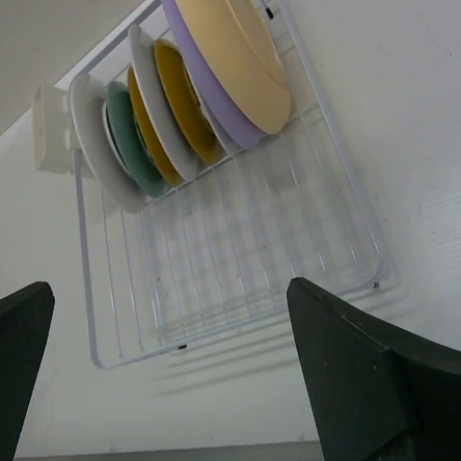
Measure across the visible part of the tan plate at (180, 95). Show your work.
Real size ≈ 13.5 cm
Edges: (157, 39), (210, 164)
Apparent size = √((210 - 157)² + (164 - 39)²) = 136 px
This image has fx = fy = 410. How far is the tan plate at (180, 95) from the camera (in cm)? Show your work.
Distance = focal length × real size / apparent size = 410 × 13.5 / 136 = 40.7 cm
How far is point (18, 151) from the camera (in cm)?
88.5
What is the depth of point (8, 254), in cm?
82.0
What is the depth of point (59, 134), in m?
0.532
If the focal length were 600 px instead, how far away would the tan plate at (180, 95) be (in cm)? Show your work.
Distance = focal length × real size / apparent size = 600 × 13.5 / 136 = 59.6 cm
